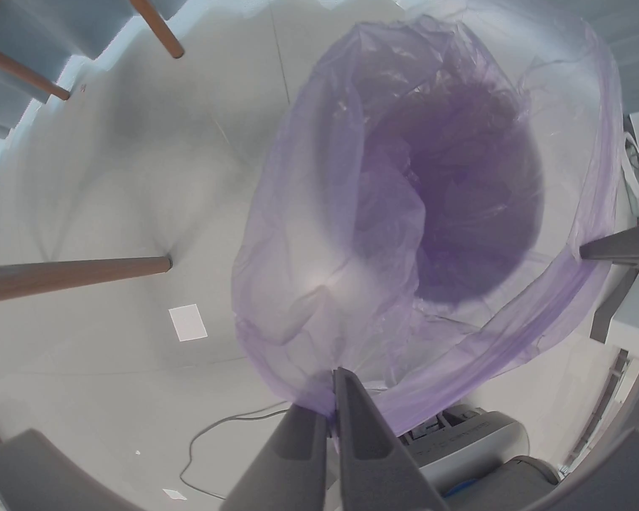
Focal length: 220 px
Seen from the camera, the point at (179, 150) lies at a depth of thirty-two centimetres.
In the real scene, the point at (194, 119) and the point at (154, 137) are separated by eight centimetres, point to point.
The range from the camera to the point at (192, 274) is thirty-five centimetres.
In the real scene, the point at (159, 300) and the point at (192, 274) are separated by nine centimetres, point to point.
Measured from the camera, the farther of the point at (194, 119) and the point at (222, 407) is the point at (222, 407).
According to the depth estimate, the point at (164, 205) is thirty-three centimetres from the camera.
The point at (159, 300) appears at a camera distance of thirty-five centimetres.
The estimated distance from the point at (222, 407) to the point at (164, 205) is forty-two centimetres.
